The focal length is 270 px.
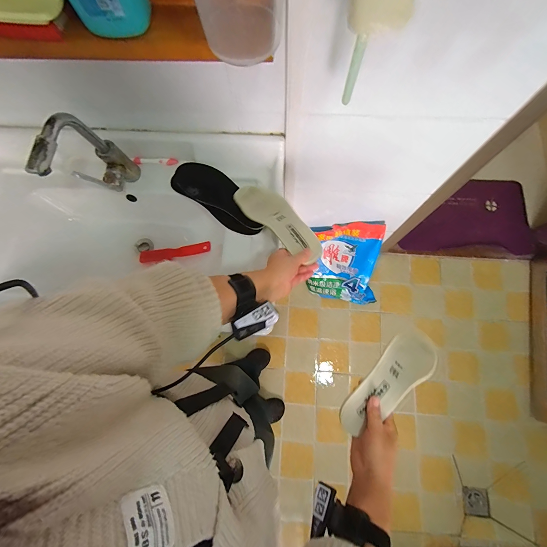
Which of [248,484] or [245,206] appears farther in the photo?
[245,206]

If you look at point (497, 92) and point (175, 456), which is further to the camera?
point (497, 92)

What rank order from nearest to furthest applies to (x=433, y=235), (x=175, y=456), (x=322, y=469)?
(x=175, y=456) < (x=322, y=469) < (x=433, y=235)

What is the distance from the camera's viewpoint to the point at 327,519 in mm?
392

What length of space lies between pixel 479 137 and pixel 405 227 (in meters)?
0.532

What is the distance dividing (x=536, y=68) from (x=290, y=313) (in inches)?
46.55

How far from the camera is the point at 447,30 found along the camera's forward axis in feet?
1.511

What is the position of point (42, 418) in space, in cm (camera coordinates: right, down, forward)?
(-14.0, 8.8, 16.6)

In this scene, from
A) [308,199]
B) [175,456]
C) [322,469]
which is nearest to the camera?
[175,456]

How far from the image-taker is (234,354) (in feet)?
4.783

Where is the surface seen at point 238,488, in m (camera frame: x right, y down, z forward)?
(-0.044, 0.266, 0.336)

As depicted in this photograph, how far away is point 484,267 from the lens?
1.538 meters

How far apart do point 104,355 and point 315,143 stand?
678 mm

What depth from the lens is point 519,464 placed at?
4.108 feet

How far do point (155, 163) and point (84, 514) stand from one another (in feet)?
2.524

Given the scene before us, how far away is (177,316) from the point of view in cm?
34.0

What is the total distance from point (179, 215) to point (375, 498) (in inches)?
30.95

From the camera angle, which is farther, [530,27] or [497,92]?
[497,92]

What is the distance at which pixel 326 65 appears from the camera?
50.1 centimetres

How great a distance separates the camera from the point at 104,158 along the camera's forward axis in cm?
65.6

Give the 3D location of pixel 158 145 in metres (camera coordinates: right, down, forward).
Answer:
(-0.316, -0.351, 0.751)

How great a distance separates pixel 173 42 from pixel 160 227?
1.713ft

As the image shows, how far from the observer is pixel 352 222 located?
113.0cm
